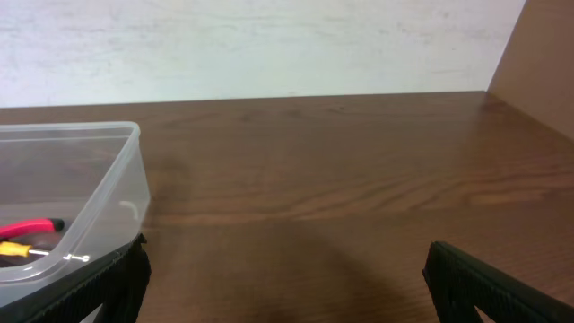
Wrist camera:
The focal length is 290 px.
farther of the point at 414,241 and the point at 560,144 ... The point at 560,144.
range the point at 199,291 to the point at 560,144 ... 58.7 cm.
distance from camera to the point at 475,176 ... 40.3 cm.
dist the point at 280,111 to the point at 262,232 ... 29.9 cm.
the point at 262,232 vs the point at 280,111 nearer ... The point at 262,232.
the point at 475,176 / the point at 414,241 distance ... 17.1 cm.
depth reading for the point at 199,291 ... 26.1 cm.
